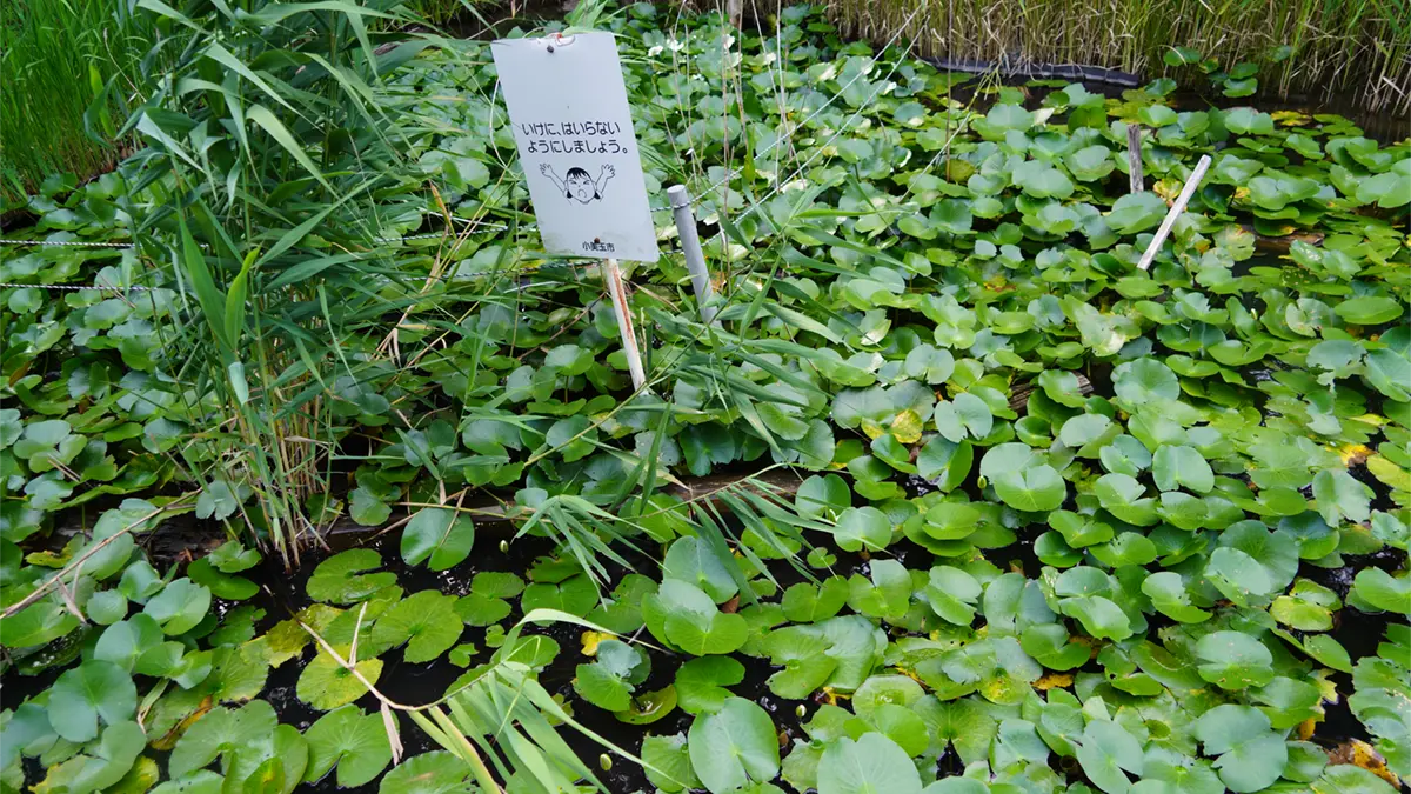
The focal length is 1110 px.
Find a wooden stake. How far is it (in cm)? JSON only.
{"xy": [623, 322], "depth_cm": 246.5}
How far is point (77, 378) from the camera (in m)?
2.871
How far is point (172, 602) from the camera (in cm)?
217.7
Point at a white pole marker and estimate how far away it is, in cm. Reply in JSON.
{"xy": [1176, 211], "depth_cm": 306.5}
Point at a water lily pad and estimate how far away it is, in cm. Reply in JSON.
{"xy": [419, 626], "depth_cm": 217.0}
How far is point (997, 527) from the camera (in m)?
2.324
